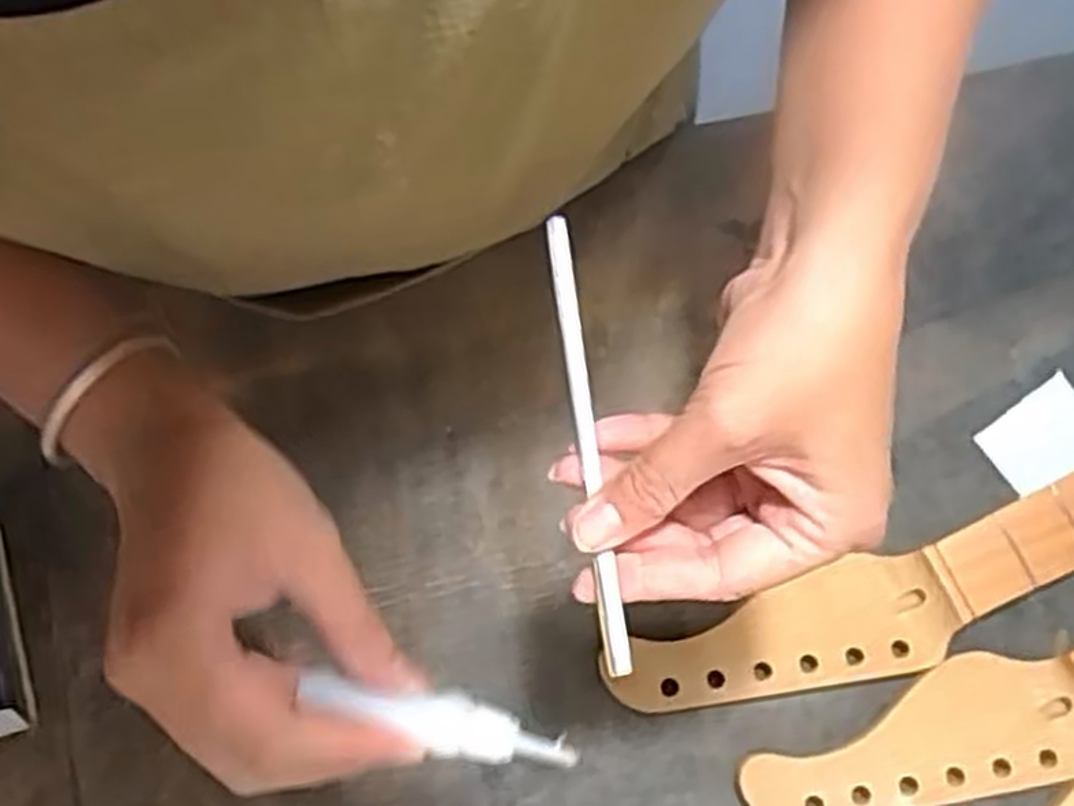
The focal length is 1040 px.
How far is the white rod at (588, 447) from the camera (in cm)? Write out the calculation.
Edge pixels: (553, 214), (620, 680)
True size ≈ 15.8 cm
Size in pixels = sqrt((620 - 553)^2 + (680 - 214)^2) = 471 px
Distance from the camera = focal length * true size / size in pixels = 1040 * 15.8 / 471 = 34.9 cm
